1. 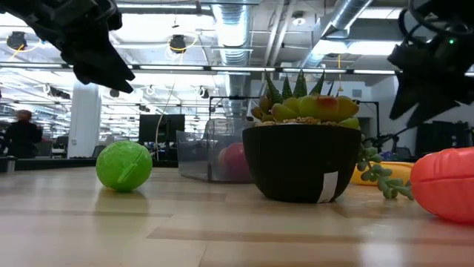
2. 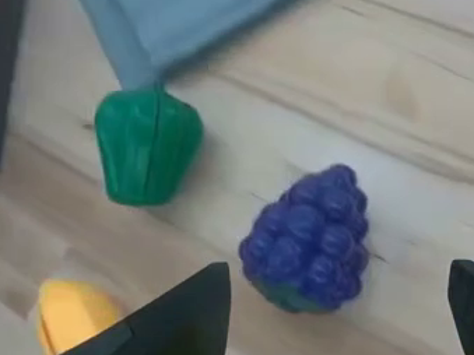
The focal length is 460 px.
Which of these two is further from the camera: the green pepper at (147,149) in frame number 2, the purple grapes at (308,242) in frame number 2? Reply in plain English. The green pepper is further.
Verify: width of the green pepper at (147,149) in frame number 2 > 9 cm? No
